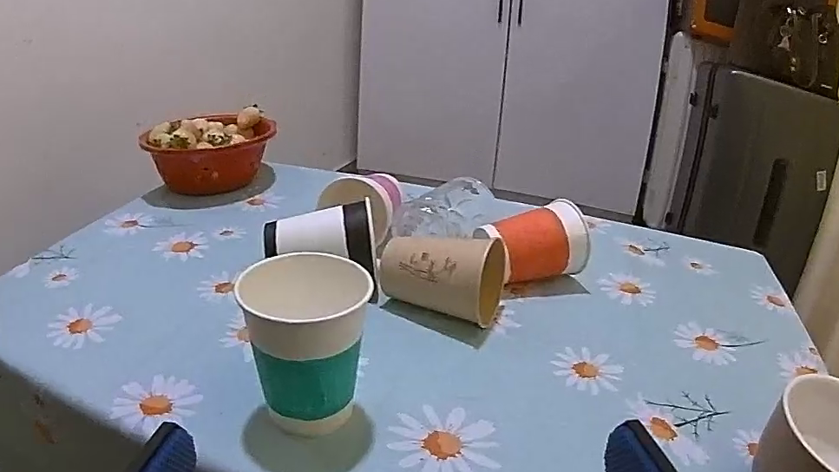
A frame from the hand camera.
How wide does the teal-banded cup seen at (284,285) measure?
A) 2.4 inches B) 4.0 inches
A
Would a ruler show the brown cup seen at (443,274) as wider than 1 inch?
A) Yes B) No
A
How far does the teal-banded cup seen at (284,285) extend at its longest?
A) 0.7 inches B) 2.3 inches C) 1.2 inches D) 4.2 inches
D
